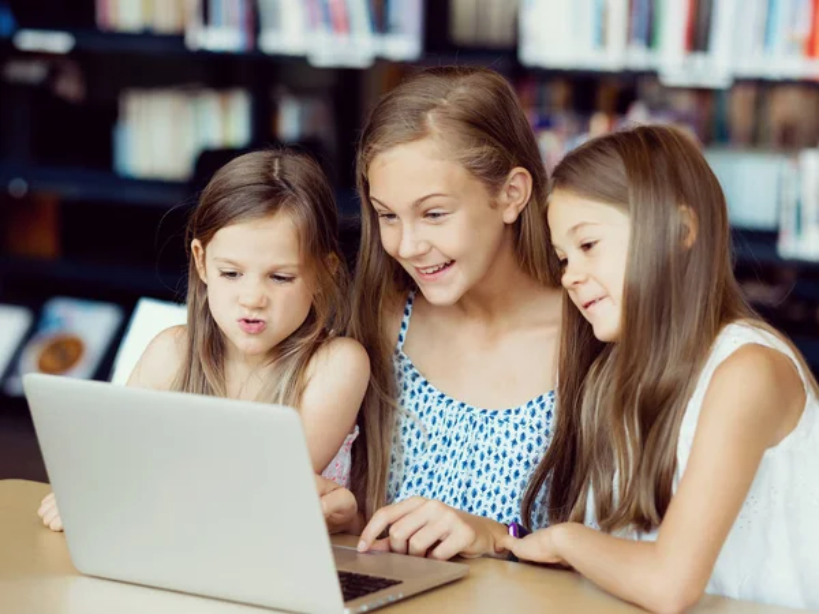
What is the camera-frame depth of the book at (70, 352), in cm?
473.6
